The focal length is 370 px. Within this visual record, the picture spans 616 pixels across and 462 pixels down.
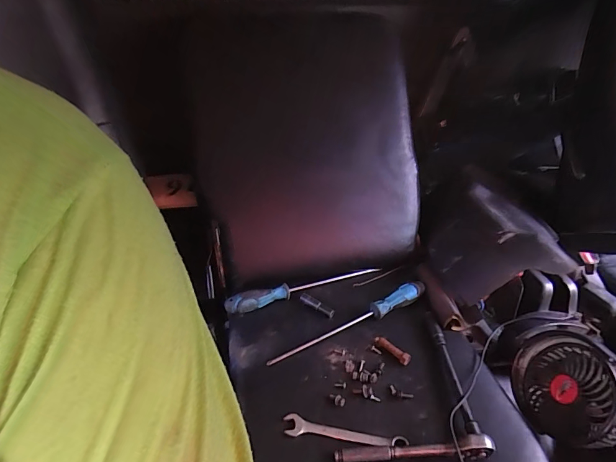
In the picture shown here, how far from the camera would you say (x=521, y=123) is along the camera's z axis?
1011mm

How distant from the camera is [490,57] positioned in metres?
0.868

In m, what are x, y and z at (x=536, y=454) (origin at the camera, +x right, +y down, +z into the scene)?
(0.289, 0.283, 0.462)

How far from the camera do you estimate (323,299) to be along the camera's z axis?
0.649 metres

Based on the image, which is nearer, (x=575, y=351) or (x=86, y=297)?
(x=86, y=297)

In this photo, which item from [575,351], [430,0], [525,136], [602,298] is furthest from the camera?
[525,136]

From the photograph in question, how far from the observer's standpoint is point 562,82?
3.029 ft

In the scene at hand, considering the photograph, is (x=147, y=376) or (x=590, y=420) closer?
(x=147, y=376)

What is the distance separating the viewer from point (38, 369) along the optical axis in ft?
0.410

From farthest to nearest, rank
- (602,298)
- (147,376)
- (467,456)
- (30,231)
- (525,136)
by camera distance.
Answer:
(525,136), (602,298), (467,456), (147,376), (30,231)

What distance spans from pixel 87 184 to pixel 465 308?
598mm

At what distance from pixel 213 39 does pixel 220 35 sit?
0.069 feet

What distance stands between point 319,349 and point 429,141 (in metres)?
0.630

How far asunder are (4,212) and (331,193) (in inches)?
23.86

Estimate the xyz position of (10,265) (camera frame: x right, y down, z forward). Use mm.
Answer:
(-94, 11, 115)

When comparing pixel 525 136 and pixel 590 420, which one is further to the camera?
pixel 525 136

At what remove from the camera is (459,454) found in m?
0.447

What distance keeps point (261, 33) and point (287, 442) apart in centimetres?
73.4

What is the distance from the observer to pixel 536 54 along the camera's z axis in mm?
889

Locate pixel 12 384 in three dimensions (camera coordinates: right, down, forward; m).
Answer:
(-0.099, 0.051, 0.122)

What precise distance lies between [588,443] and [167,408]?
567 millimetres

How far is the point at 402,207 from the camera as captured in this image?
0.677m

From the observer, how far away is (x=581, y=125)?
3.220 feet
